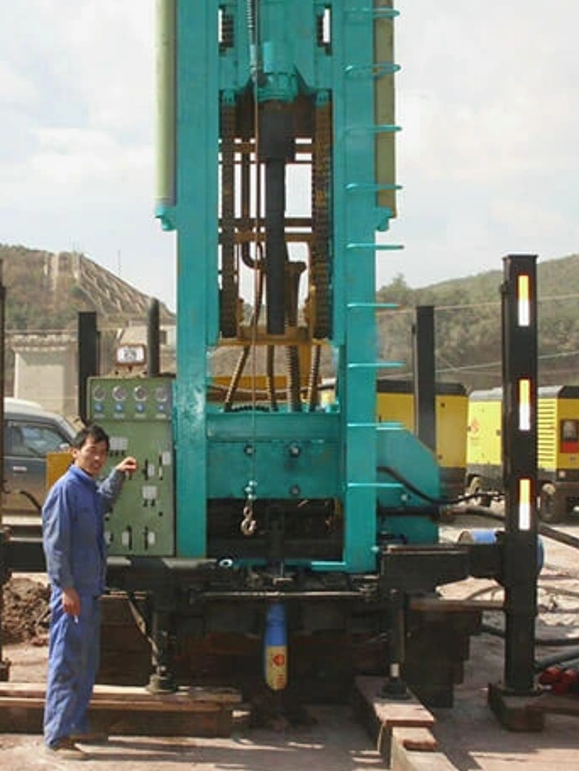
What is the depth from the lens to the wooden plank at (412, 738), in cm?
660.0
